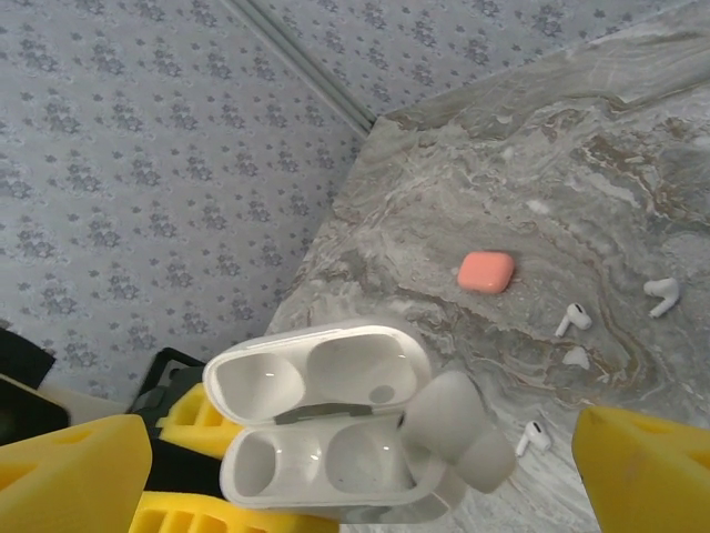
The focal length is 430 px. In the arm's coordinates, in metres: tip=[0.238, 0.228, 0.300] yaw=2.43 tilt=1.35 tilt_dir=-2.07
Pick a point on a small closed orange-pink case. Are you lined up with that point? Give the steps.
Small closed orange-pink case: at (486, 271)
Spot straight below the gripper: below the picture
Offset right in the picture: about -0.052 m
Offset up in the picture: about 0.278 m
Picture right, in the arm's axes = (cos(yaw), sin(yaw)) = (cos(2.43), sin(2.43)) = (-0.757, 0.653)
Picture up, in the arm's axes = (-sin(yaw), cos(yaw)) = (-0.653, -0.757)
Move = offset right * picture right + offset up * picture up = -0.052 * (-0.757, 0.653) + 0.278 * (-0.653, -0.757) = (-0.142, -0.244) m
Goal = tip + move = (0.238, 0.228) + (-0.142, -0.244) = (0.096, -0.016) m
Length of the move = sqrt((-0.142)^2 + (-0.244)^2) = 0.282 m
Lined up (within 0.02 m)? 0.282 >= 0.02, so no
